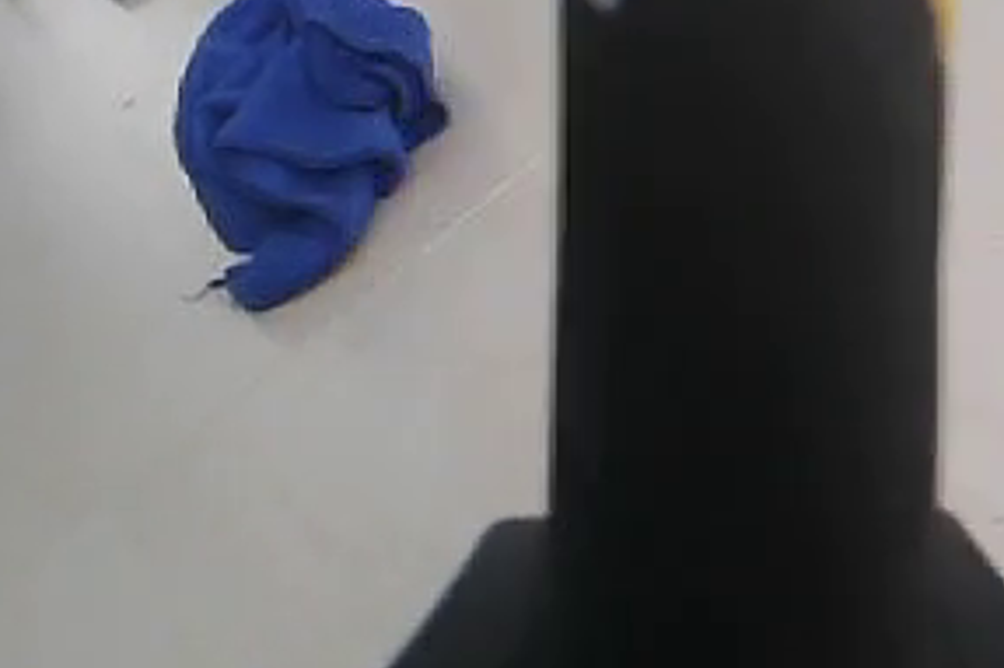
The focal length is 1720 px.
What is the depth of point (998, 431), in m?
0.430
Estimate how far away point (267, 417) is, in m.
0.655
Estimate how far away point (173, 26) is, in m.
1.242
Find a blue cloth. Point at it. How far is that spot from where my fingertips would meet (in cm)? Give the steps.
Where the fingertips would meet: at (727, 644), depth ≈ 12.0 cm
Blue cloth: at (309, 82), depth ≈ 78.0 cm
Forward = object depth - fingertip depth = 78.0 - 12.0 = 66.0 cm
Right of the fingertips ≈ -18.0 cm
Down from the fingertips ≈ -6.9 cm
Straight-line distance = √(forward² + right² + down²) = √(66.0² + (-18.0)² + (-6.9)²) = 68.8 cm
